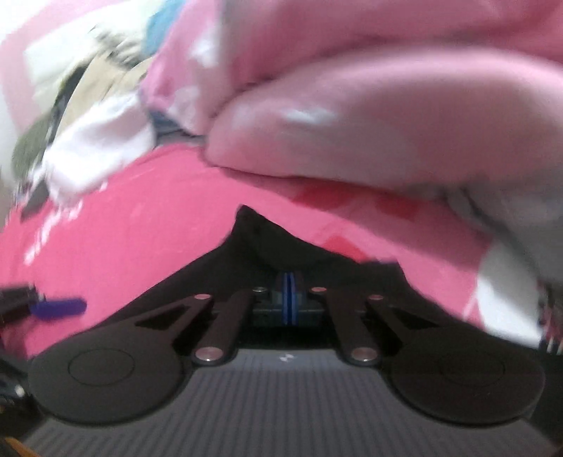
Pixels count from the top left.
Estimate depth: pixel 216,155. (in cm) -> 31.7 cm.
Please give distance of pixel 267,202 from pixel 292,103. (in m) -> 0.100 m.
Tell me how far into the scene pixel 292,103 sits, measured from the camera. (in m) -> 0.200 m.
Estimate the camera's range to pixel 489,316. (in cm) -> 13.6 cm.
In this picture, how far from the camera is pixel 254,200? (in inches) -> 10.3 in.
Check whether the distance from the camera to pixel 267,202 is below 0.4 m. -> Yes.
